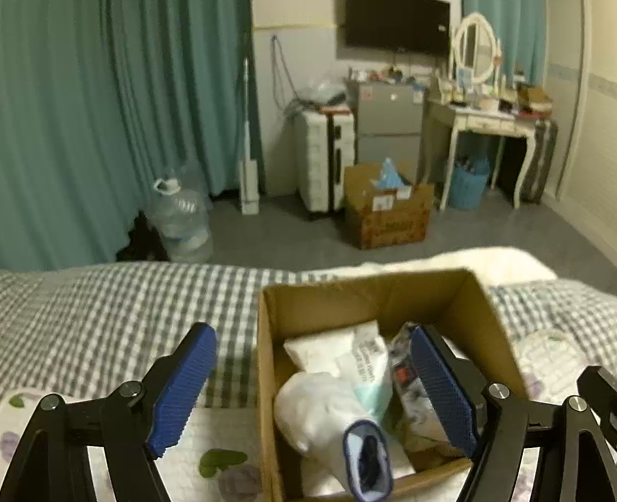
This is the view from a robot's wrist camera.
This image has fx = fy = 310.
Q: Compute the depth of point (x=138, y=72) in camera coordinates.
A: 1.44 meters
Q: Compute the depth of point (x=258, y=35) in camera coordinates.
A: 1.48 meters
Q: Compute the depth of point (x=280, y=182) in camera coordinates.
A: 2.04 meters
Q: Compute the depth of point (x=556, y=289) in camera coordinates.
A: 0.37 meters
